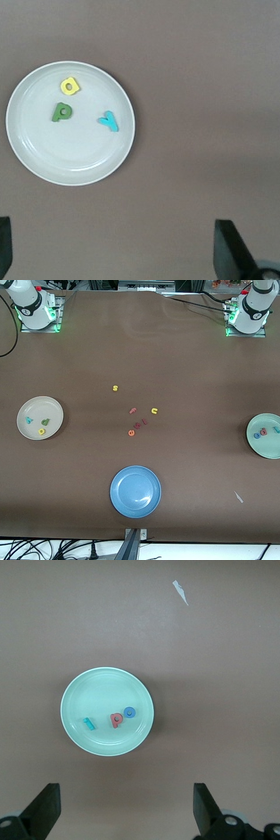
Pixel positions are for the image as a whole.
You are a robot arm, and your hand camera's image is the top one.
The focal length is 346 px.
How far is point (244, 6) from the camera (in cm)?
52.1
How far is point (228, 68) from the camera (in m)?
0.54
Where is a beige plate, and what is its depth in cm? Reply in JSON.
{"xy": [65, 153], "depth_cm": 56.1}
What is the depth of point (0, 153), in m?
0.57
